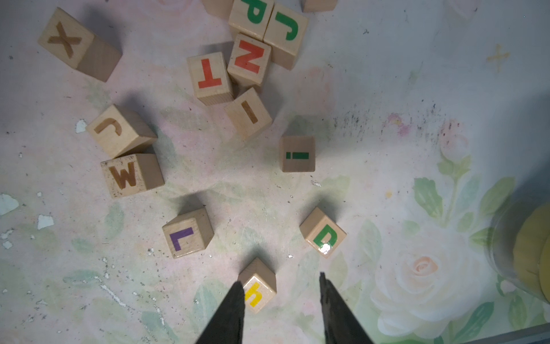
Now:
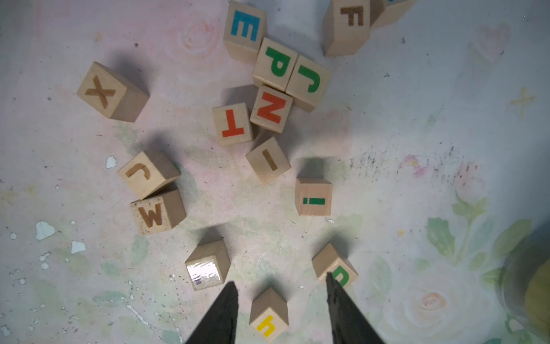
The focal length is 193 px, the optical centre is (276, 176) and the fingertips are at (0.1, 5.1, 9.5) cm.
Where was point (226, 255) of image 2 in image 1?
[209, 224]
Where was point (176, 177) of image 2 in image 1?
[153, 139]
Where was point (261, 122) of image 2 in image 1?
[238, 73]
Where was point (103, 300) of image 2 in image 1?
[75, 281]
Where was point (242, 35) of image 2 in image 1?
out of view
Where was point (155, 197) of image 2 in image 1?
[128, 155]
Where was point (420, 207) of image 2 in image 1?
[406, 167]
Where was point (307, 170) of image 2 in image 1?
[290, 131]
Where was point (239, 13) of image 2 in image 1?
out of view
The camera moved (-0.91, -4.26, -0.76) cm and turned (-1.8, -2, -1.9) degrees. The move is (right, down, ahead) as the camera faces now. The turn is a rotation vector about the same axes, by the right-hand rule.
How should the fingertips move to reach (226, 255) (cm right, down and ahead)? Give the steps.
In image 1: (209, 224)
Lens distortion: small
Corrected for the turn = (209, 224) rotated by (1.8, 2, 1.9) degrees = (215, 215)
Shift in y = 215 − 255 = -40 px
Pixels from centre = 215 − 176 = 39 px
Depth = (focal length × move down − pixels from centre × move ahead) / shift = (193 × (-4.26) − 39 × (-0.76)) / (-40) = (-822.18 − (-29.64)) / (-40) = -792.54 / (-40) = 19.8 cm
Right of the camera ≈ -5.1 cm
Down from the camera ≈ 7.5 cm
Offset = (right, down, depth) − fingertips = (-5.1, 7.5, 19.8) − (0.1, 5.1, 9.5) = (-5.2, 2.4, 10.3) cm
Is that point where the fingertips would close? no
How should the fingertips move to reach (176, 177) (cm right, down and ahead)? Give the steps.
In image 1: (153, 139)
Lens distortion: small
Corrected for the turn = (153, 139) rotated by (1.8, 2, 1.9) degrees = (163, 130)
Shift in y = 130 − 177 = -47 px
Pixels from centre = 130 − 176 = -46 px
Depth = (focal length × move down − pixels from centre × move ahead) / shift = (193 × (-4.26) − (-46) × (-0.76)) / (-47) = (-822.18 − 34.96) / (-47) = -857.14 / (-47) = 18.2 cm
Right of the camera = (x − centre x) × depth / focal length = (176 − 276) × 18.2 / 193 = -9.4 cm
Down from the camera = (y − centre y) × depth / focal length = (177 − 176) × 18.2 / 193 = 0.1 cm
Offset = (right, down, depth) − fingertips = (-9.4, 0.1, 18.2) − (0.1, 5.1, 9.5) = (-9.5, -5.0, 8.7) cm
Is that point where the fingertips would close? no
